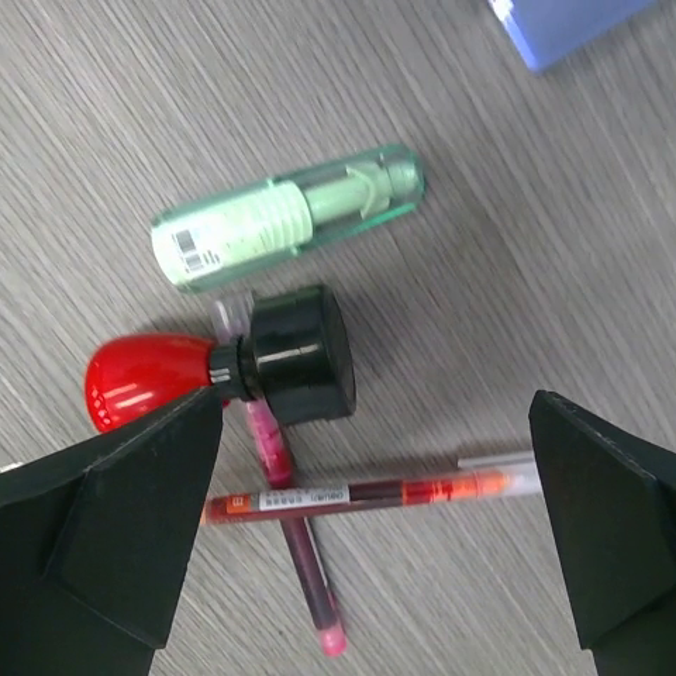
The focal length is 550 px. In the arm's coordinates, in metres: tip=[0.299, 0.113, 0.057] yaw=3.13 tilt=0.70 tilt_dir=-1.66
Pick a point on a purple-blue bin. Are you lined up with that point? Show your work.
Purple-blue bin: pixel (547, 28)
Spot straight below the gripper: (366, 367)
Offset right in the picture ≈ 0.053 m
Offset up in the picture ≈ 0.107 m
Picture right, in the arm's axes = (cos(yaw), sin(yaw)) = (cos(3.13), sin(3.13)) = (-1.000, 0.012)
Picture up, in the arm's axes = (-sin(yaw), cos(yaw)) = (-0.012, -1.000)
Move = offset right · picture right + offset up · picture up = 0.053 · (-1.000, 0.012) + 0.107 · (-0.012, -1.000) = (-0.054, -0.106) m
New position = tip + move = (0.299, 0.113) + (-0.054, -0.106) = (0.245, 0.007) m
Distance to move = √((-0.054)² + (-0.106)²) = 0.119 m
Lined up (within 0.02 m)? 0.119 ≥ 0.02, so no
